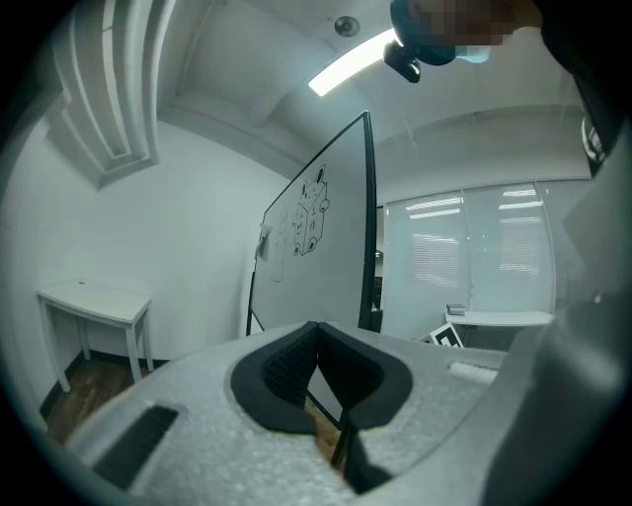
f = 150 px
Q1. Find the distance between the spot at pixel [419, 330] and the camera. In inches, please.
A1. 61

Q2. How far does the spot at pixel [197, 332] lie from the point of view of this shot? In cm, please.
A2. 122

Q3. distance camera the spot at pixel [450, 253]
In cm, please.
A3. 150

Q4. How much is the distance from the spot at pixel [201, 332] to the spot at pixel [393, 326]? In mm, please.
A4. 2351

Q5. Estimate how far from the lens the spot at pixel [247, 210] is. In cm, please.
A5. 167

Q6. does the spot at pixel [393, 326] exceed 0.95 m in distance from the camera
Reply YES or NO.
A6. YES

